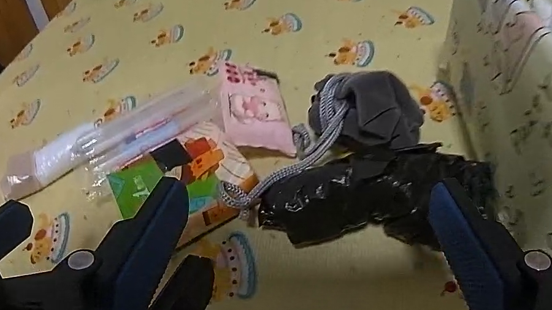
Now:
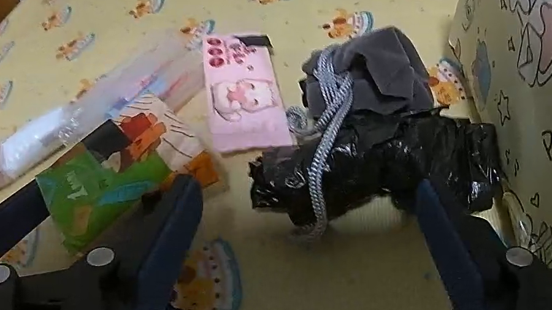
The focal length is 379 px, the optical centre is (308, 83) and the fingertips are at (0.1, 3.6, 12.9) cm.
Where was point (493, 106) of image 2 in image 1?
[475, 117]
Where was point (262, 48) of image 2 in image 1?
[271, 79]
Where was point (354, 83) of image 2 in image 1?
[348, 111]
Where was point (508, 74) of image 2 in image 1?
[485, 87]
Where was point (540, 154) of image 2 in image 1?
[510, 150]
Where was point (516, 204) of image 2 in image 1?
[498, 200]
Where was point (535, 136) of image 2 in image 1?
[506, 136]
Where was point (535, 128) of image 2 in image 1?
[505, 129]
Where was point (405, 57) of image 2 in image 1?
[391, 95]
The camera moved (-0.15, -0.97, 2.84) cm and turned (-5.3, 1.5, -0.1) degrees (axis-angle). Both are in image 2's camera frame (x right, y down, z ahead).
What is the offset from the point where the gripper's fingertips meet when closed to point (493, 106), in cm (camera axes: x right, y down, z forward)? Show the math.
Match in image 1: (475, 117)
Lens distortion: too large to triangulate
Depth by eye ≈ 15.3 cm
Right of the camera ≈ 8.2 cm
Down from the camera ≈ 1.0 cm
Offset = (right, down, depth) − fingertips = (8.2, 1.0, 15.3) − (0.1, 3.6, 12.9) = (8.1, -2.6, 2.4) cm
Between the fingers? no
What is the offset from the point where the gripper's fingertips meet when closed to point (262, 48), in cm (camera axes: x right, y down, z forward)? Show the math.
Match in image 1: (271, 79)
Lens distortion: small
Corrected for the turn = (271, 79) rotated by (5.3, -1.5, 0.1) degrees = (261, 44)
Parallax in y = 44 − 48 = -4 px, too small to triangulate
Depth by eye ≈ 23.5 cm
Right of the camera = (x − centre x) × depth / focal length = (262 − 308) × 23.5 / 379 = -2.9 cm
Down from the camera = (y − centre y) × depth / focal length = (48 − 83) × 23.5 / 379 = -2.2 cm
Offset = (right, down, depth) − fingertips = (-2.9, -2.2, 23.5) − (0.1, 3.6, 12.9) = (-3.0, -5.8, 10.6) cm
Between the fingers? no
